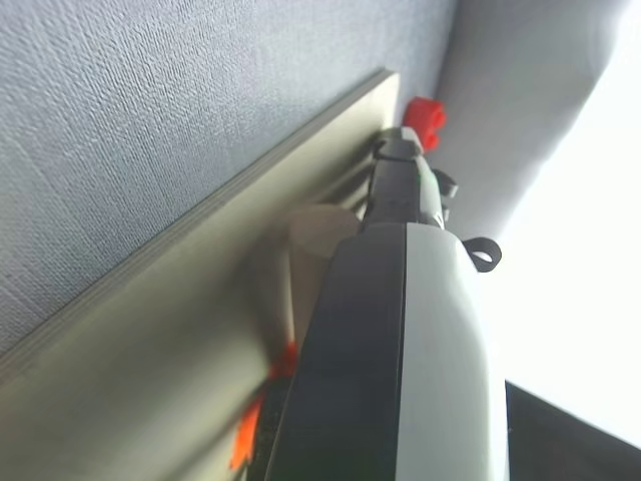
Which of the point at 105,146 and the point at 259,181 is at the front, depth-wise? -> point at 105,146
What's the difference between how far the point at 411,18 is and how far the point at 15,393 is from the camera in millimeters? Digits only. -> 92
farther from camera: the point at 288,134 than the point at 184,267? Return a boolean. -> True
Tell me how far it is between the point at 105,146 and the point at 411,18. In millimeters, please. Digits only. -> 151
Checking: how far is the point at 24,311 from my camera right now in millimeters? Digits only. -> 61
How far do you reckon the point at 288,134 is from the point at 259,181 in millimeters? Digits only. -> 22
